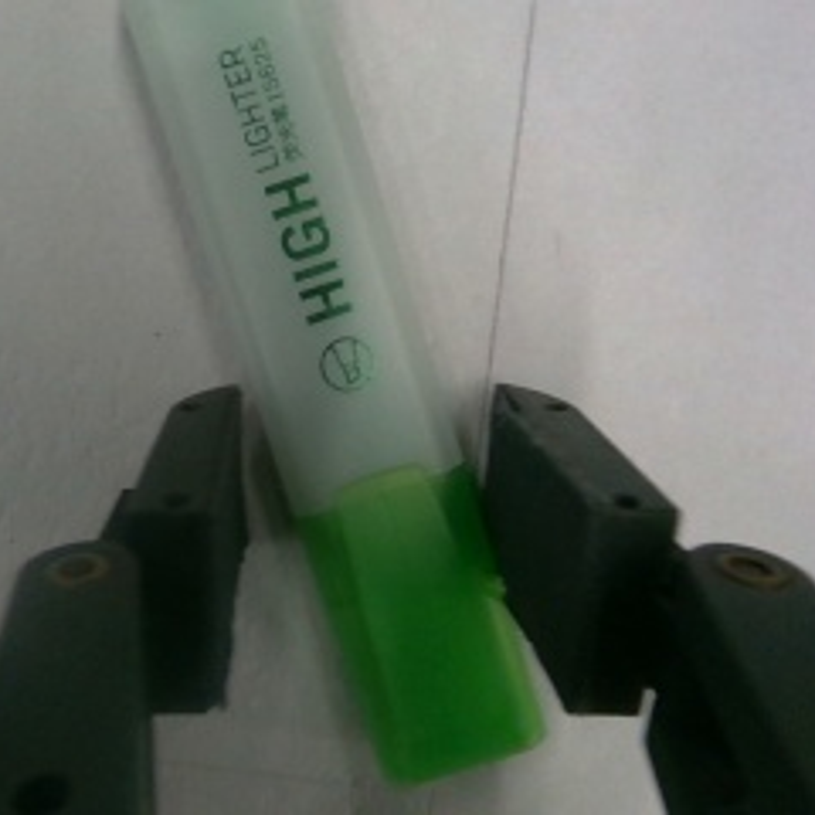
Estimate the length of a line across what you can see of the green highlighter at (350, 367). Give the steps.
Physical span ~ 2.3 cm
Edge pixels: (255, 398), (420, 345)
Apparent span = sqrt((420 - 255)**2 + (398 - 345)**2) = 173 px
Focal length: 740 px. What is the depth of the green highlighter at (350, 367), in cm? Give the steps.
Distance from the camera = focal length * physical span / apparent span = 740 * 2.3 / 173 = 9.8 cm
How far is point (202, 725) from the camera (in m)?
0.112
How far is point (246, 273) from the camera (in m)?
0.096
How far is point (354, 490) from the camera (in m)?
0.096
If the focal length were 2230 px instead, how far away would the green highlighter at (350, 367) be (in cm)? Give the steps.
Distance from the camera = focal length * physical span / apparent span = 2230 * 2.3 / 173 = 29.6 cm
